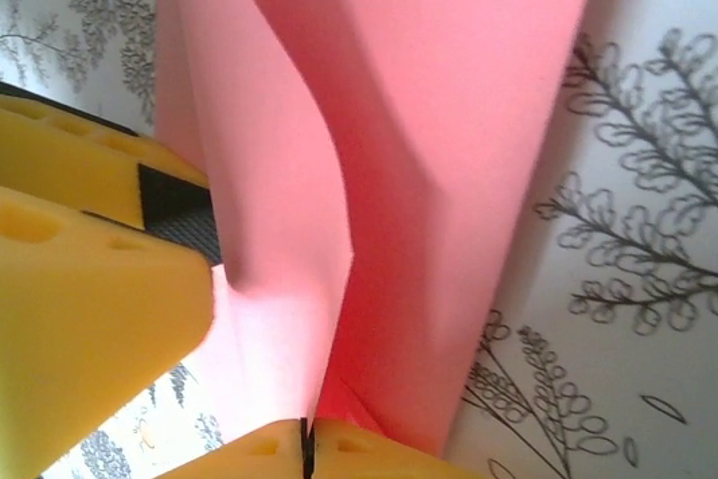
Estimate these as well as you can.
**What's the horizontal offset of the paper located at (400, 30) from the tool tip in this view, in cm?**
1.3 centimeters right

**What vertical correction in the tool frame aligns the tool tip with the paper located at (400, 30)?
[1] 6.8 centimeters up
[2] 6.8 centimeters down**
[1]

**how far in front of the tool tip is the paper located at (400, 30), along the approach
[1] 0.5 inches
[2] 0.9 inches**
[1]

